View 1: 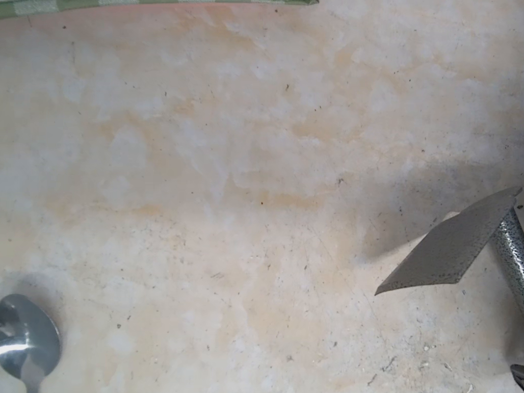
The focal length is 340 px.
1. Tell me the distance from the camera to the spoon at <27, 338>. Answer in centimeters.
about 20.8 centimetres
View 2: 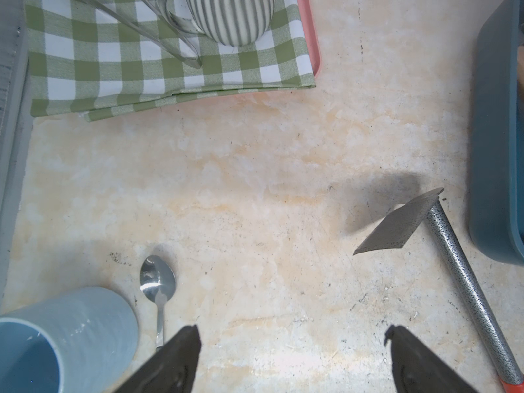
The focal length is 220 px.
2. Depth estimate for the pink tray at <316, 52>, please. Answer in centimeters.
about 28.6 centimetres
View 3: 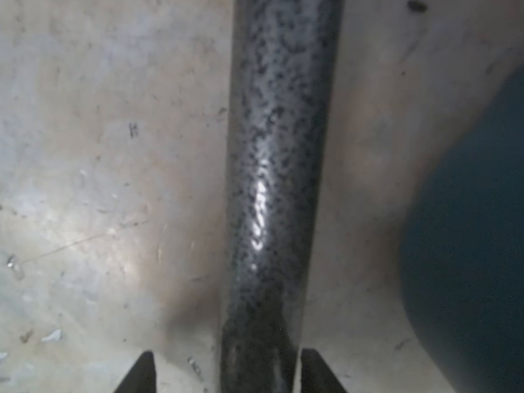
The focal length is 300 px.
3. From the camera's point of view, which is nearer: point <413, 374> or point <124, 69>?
point <124, 69>
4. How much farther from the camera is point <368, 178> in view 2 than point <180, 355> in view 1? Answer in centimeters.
4.4 centimetres
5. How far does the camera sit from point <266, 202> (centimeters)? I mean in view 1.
about 24.6 centimetres
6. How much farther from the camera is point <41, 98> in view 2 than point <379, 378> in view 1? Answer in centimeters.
4.0 centimetres
